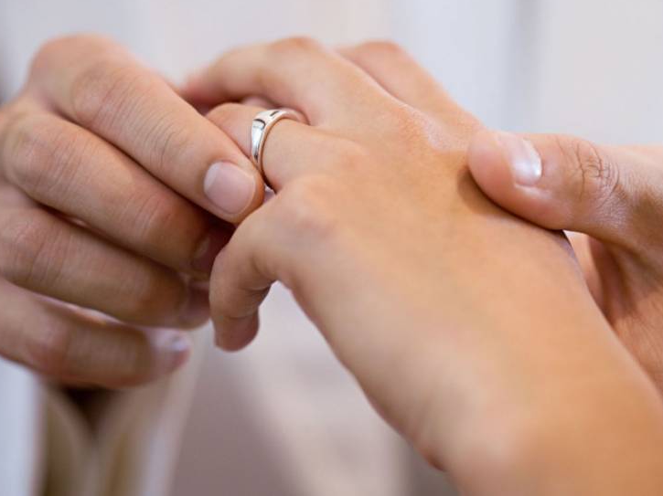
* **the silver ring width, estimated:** 1.8 centimeters.
